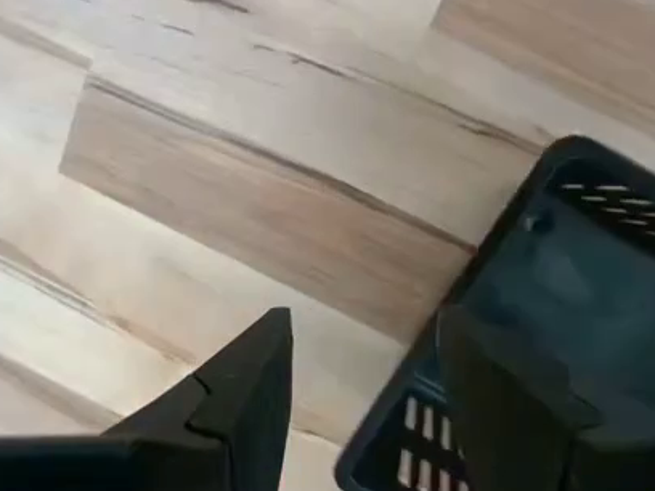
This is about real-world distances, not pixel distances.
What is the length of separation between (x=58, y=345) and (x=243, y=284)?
3.41 inches

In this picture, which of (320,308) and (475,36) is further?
(320,308)

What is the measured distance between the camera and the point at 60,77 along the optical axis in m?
0.181

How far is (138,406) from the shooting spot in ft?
0.696

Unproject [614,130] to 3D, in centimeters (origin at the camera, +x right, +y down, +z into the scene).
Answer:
(8.9, -3.6, 16.1)

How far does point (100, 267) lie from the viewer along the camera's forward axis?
0.198 m

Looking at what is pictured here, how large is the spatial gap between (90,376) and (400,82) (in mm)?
168

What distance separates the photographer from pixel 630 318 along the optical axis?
0.573 ft

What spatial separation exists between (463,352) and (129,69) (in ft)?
0.484

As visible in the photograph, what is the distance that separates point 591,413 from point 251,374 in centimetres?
4.4

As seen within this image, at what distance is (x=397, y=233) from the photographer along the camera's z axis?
0.179m

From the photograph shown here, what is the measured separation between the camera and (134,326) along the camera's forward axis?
0.668 feet

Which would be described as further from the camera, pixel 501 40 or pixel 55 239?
pixel 55 239

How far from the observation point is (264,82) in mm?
171

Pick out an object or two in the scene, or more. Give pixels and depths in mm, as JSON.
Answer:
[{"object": "black basket", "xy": [633, 334], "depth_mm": 176}]

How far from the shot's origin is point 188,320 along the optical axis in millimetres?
200

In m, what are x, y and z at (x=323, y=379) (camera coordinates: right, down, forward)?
(-0.002, 0.050, 0.198)

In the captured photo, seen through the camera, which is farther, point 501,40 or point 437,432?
point 437,432
